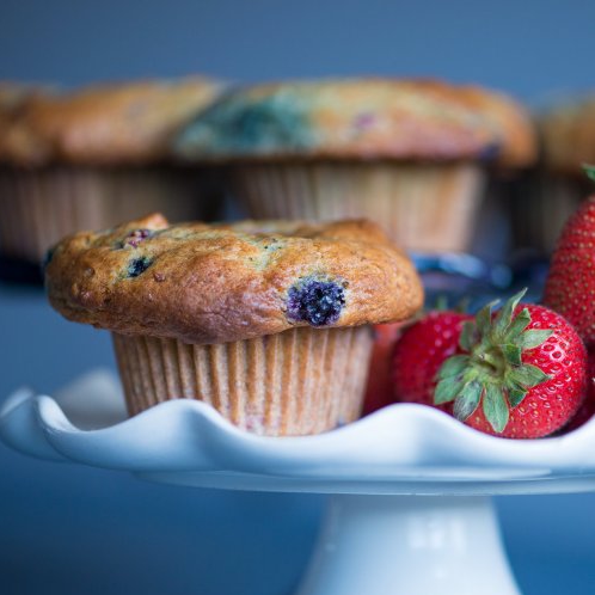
The green strawberry leaf near (495, 408): how long? (in mm) 11
Please compute the straight-line distance between the dark blueberry on muffin surface near (316, 302) and the red strawberry near (515, 372). (in mm) 47
What is the true length of the muffin in foreground near (239, 312), not its size in pixels? (in mm) 82
